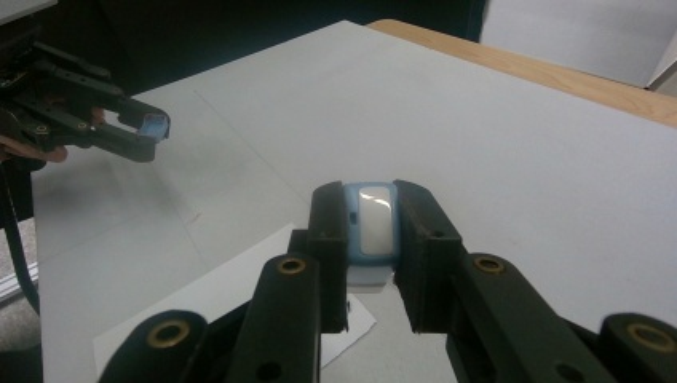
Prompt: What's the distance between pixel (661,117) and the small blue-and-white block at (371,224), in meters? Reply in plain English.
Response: The straight-line distance between pixel (661,117) and the small blue-and-white block at (371,224) is 0.418 m.

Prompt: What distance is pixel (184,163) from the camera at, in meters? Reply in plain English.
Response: Judging by eye, pixel (184,163) is 0.349 m from the camera.

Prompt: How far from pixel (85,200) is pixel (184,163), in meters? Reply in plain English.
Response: The distance from pixel (184,163) to pixel (85,200) is 0.094 m.

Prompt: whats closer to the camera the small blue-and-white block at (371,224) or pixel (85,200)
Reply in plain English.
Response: Between the small blue-and-white block at (371,224) and pixel (85,200), the one more in the foreground is the small blue-and-white block at (371,224).

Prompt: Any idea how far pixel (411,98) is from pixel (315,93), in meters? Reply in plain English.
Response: The distance from pixel (411,98) to pixel (315,93) is 0.116 m.

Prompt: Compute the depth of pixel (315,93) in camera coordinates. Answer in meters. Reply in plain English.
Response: Along the camera's viewing axis, pixel (315,93) is 0.426 m out.

